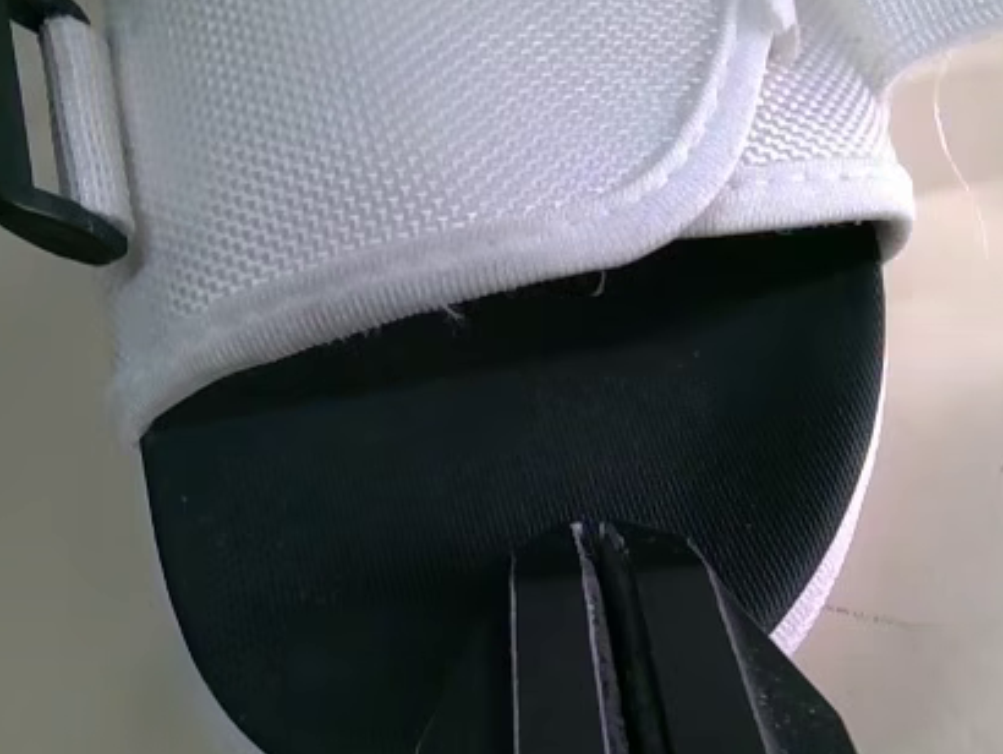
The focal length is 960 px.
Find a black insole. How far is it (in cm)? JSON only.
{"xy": [351, 488], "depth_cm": 10.7}
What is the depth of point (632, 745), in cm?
6.6
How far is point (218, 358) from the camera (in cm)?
10.1
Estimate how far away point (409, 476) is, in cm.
10.8
